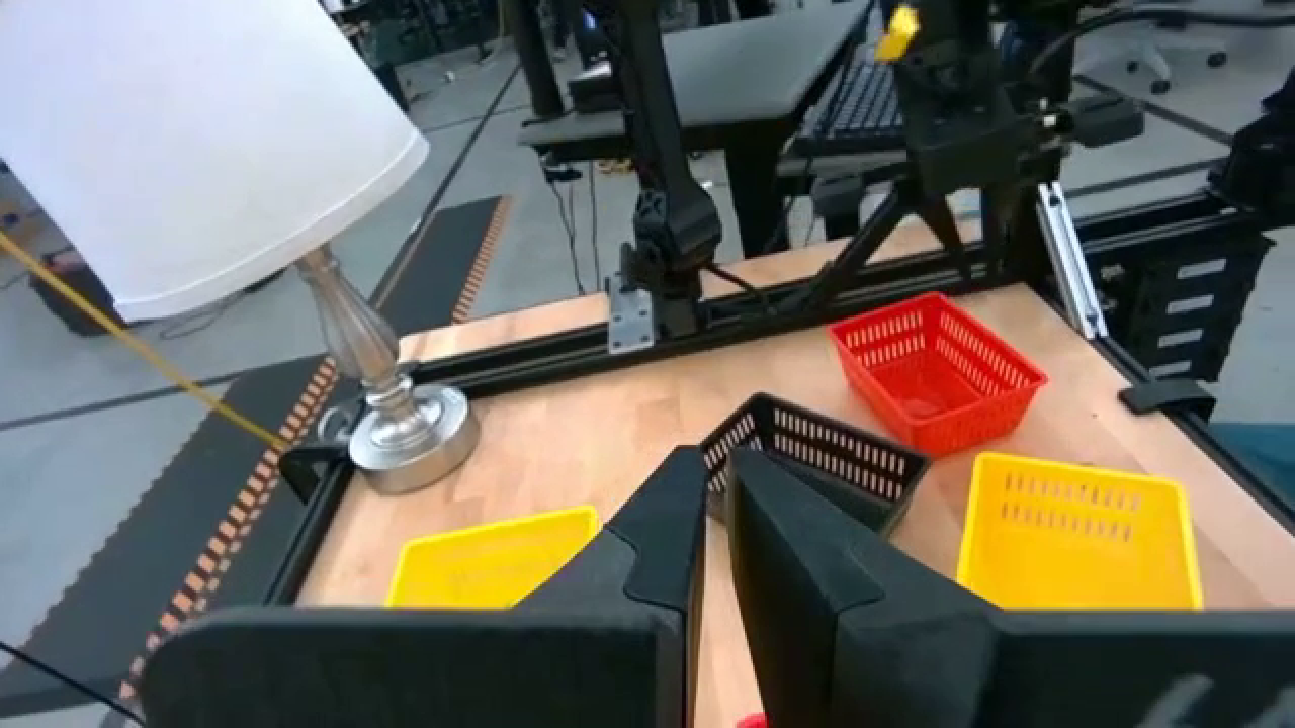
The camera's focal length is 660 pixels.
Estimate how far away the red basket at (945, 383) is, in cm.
55.8
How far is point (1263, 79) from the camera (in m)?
2.747
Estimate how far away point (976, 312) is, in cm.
65.4
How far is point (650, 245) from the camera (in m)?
0.651
